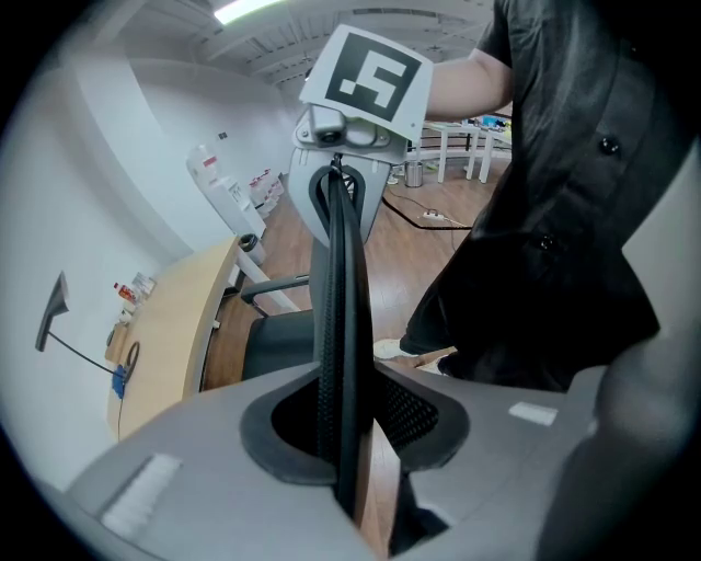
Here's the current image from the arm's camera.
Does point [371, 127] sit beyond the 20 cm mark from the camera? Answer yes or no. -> No.
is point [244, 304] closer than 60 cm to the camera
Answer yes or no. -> No.
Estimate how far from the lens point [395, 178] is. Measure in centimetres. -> About 203.6 cm from the camera.
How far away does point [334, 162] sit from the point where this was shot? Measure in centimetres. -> That's 12.9 cm.
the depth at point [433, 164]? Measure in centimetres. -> I'd say 218.1 cm.
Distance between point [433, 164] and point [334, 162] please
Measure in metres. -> Around 3.029 m.
